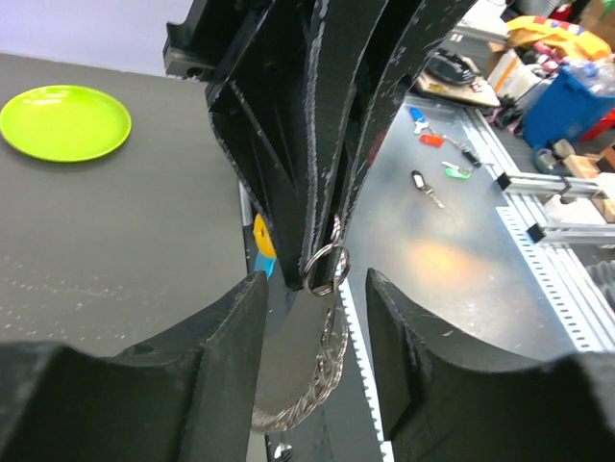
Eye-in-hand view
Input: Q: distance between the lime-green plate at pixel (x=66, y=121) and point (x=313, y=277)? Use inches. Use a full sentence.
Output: The vector from the lime-green plate at pixel (x=66, y=121) to point (x=313, y=277) has a length of 20.9 in.
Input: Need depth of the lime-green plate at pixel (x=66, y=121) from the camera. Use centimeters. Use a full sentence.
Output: From the lens, the lime-green plate at pixel (x=66, y=121) is about 51.2 cm away.
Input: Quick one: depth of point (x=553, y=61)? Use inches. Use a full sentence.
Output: The range from the camera to point (x=553, y=61) is 100.2 in.
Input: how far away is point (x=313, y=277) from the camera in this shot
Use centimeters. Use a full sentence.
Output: Point (x=313, y=277) sits 14.0 cm from the camera.
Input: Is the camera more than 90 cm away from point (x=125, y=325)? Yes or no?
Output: no
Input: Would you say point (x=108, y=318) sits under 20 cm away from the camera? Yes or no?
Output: no
